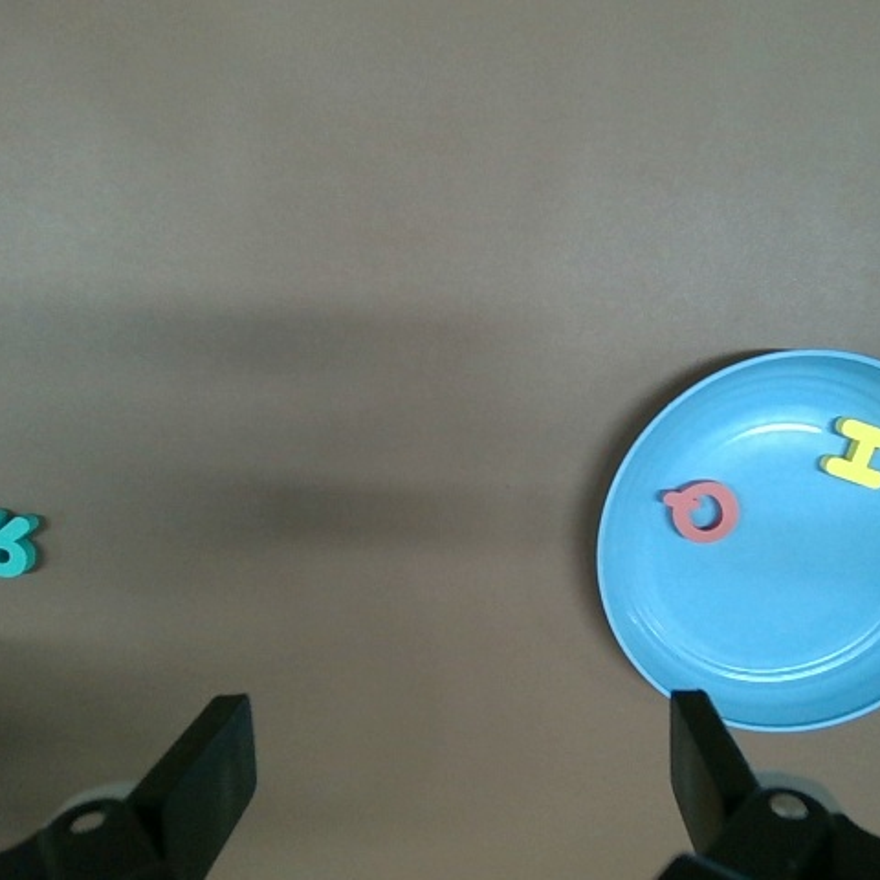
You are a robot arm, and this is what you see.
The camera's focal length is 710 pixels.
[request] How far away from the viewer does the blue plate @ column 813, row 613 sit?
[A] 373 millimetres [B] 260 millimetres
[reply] A
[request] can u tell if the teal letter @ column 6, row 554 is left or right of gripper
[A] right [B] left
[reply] B
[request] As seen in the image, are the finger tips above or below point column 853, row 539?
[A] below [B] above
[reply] A
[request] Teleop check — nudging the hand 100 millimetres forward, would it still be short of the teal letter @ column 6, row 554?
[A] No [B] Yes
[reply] B
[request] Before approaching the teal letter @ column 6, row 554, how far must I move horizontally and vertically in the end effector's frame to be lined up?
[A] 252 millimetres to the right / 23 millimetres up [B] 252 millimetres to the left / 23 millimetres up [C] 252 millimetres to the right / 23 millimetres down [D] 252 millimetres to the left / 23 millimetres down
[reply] D
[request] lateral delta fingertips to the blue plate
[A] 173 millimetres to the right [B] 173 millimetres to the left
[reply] A
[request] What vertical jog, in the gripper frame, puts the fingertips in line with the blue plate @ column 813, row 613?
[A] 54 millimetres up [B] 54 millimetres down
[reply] B
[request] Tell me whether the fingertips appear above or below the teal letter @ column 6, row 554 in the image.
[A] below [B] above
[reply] A
